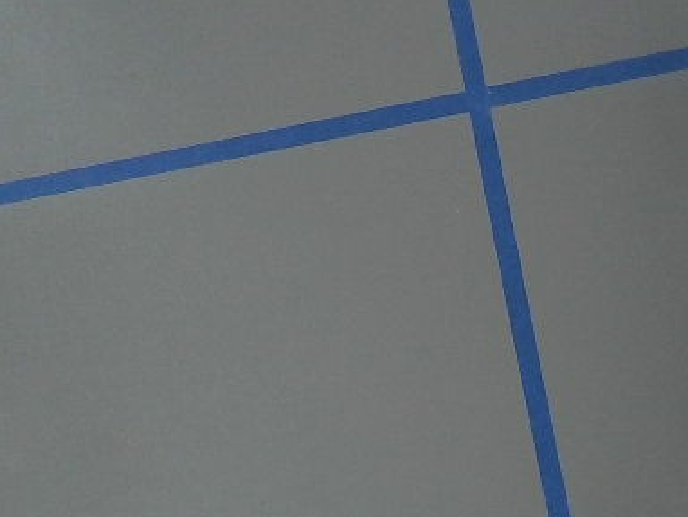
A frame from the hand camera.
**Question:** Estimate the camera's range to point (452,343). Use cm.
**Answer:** I'd say 39.1 centimetres.

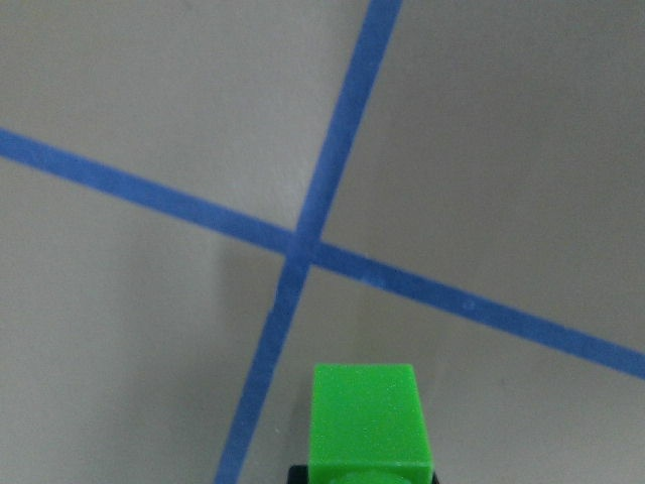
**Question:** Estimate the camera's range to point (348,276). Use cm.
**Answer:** I'd say 17.8 centimetres.

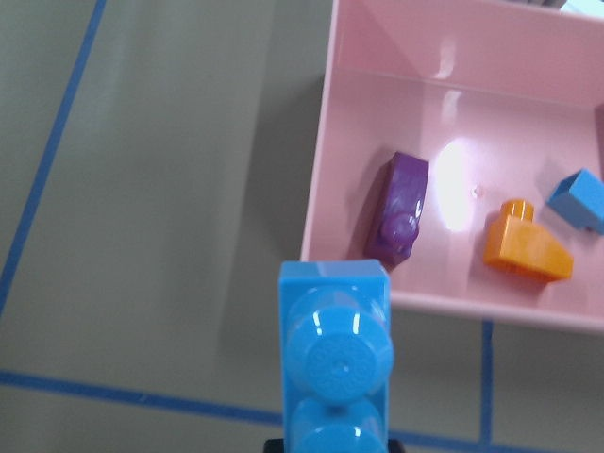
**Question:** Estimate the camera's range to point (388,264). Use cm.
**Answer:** I'd say 38.0 centimetres.

